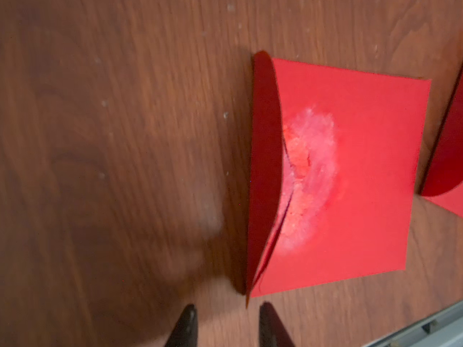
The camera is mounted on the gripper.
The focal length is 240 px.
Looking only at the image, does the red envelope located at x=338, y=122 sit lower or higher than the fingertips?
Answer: Higher
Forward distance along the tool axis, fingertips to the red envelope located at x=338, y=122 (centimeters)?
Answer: 6.0 cm
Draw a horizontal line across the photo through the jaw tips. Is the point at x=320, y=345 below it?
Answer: Yes
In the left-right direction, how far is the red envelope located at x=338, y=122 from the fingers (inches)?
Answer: Right by 2.2 in
